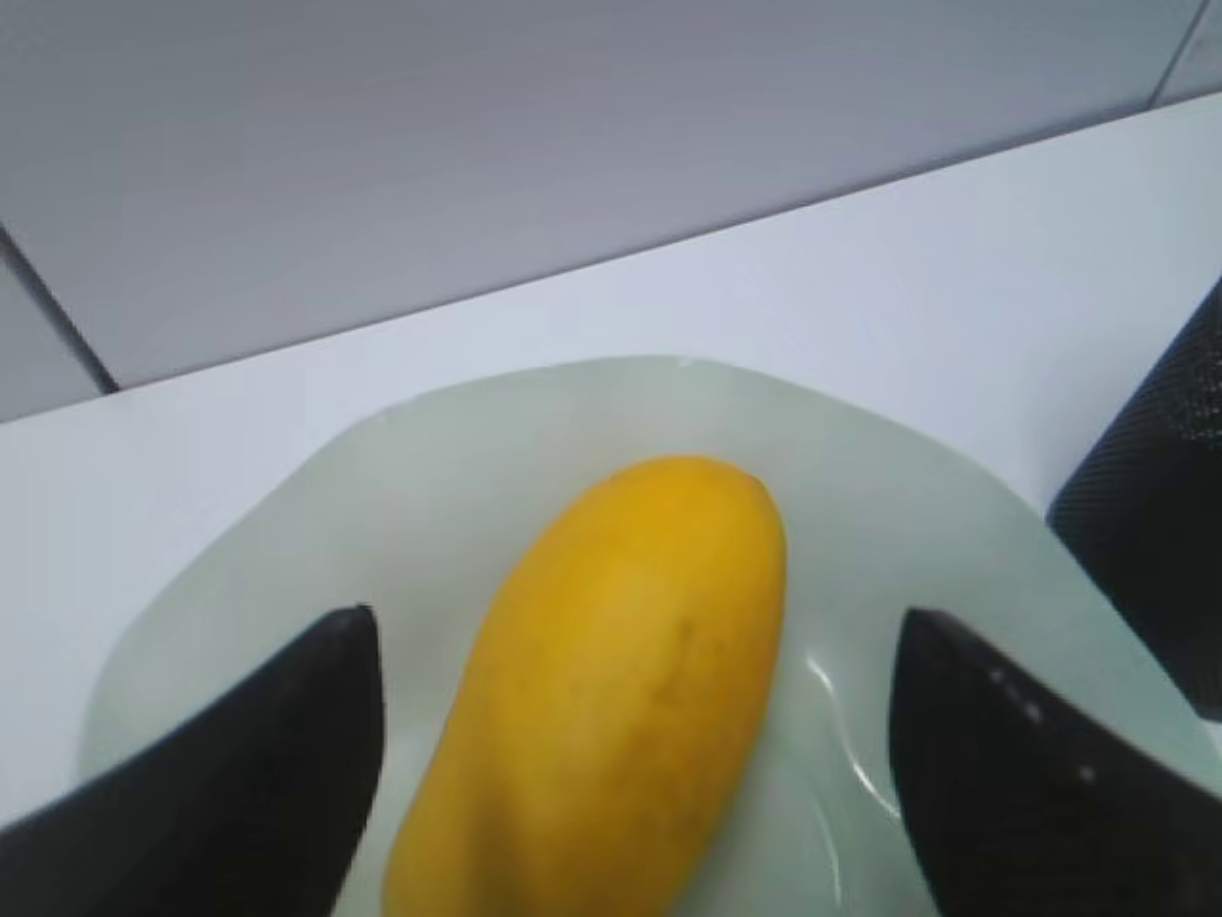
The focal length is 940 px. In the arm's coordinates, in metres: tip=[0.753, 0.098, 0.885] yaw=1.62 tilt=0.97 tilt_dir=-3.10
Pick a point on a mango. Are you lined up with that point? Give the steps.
Mango: pixel (575, 793)
Where the gripper would land, going straight down: (622, 810)
Error right in the picture ≈ -0.008 m
Error up in the picture ≈ 0.002 m
Picture right, in the arm's axes = (cos(yaw), sin(yaw)) = (cos(1.62), sin(1.62)) = (-0.049, 0.999)
Picture up, in the arm's axes = (-sin(yaw), cos(yaw)) = (-0.999, -0.049)
Move = error right × picture right + error up × picture up = -0.008 × (-0.049, 0.999) + 0.002 × (-0.999, -0.049) = (-0.002, -0.008) m
New position = tip + move = (0.753, 0.098) + (-0.002, -0.008) = (0.751, 0.090) m
Distance to move = √((-0.002)² + (-0.008)²) = 0.008 m
Lined up (within 0.02 m)? 0.008 < 0.02, so yes
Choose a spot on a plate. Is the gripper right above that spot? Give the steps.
Plate: pixel (417, 507)
Where the gripper would land, going straight down: (622, 810)
Error right in the picture ≈ -0.048 m
Error up in the picture ≈ 0.068 m
Picture right, in the arm's axes = (cos(yaw), sin(yaw)) = (cos(1.62), sin(1.62)) = (-0.049, 0.999)
Picture up, in the arm's axes = (-sin(yaw), cos(yaw)) = (-0.999, -0.049)
Move = error right × picture right + error up × picture up = -0.048 × (-0.049, 0.999) + 0.068 × (-0.999, -0.049) = (-0.066, -0.051) m
New position = tip + move = (0.753, 0.098) + (-0.066, -0.051) = (0.687, 0.047) m
Distance to move = √((-0.066)² + (-0.051)²) = 0.083 m
Lined up (within 0.02 m)? 0.083 ≥ 0.02, so no
